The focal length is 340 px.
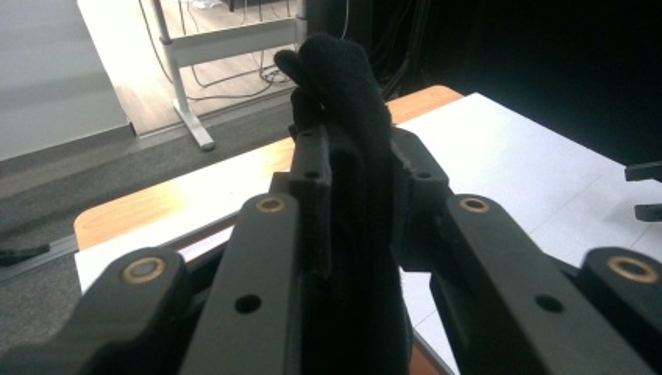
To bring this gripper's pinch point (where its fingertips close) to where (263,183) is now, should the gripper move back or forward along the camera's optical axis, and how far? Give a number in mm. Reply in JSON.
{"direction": "forward", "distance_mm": 426}

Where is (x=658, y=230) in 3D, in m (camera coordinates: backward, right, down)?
(-0.485, 0.471, 0.061)

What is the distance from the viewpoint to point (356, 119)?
4.11 inches

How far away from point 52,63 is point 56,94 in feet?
0.423

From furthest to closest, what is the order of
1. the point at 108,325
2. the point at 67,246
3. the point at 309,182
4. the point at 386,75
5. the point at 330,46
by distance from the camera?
the point at 386,75 > the point at 67,246 > the point at 330,46 > the point at 309,182 > the point at 108,325

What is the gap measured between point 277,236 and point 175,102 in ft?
6.877

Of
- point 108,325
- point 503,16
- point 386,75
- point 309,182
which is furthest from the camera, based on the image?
point 386,75

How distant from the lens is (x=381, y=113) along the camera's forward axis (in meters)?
0.107

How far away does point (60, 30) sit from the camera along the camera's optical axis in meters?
1.295

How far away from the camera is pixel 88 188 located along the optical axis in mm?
1420

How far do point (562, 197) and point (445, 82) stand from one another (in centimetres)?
136.2

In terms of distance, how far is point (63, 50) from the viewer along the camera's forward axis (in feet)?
4.381

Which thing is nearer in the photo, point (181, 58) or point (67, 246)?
point (67, 246)

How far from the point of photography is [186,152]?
5.386ft

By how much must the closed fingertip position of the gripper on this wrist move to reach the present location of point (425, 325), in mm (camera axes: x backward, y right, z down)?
(-256, 97, 153)

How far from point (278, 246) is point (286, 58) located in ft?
0.226

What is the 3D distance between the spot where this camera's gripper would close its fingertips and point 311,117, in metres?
0.023

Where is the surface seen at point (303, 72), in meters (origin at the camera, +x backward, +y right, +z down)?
(-0.108, -0.009, -0.037)

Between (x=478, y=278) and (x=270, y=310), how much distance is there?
38 mm

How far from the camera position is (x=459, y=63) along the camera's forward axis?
1.638 metres

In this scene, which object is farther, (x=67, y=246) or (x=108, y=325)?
(x=67, y=246)

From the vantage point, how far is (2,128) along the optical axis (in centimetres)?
135.0

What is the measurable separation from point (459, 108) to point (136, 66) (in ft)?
7.700

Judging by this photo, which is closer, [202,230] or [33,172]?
[202,230]

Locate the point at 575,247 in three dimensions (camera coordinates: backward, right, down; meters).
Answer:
(-0.455, 0.331, 0.081)

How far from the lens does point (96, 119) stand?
154.8 cm

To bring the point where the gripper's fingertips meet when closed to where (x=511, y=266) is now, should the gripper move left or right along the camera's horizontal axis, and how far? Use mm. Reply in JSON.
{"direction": "right", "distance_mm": 28}
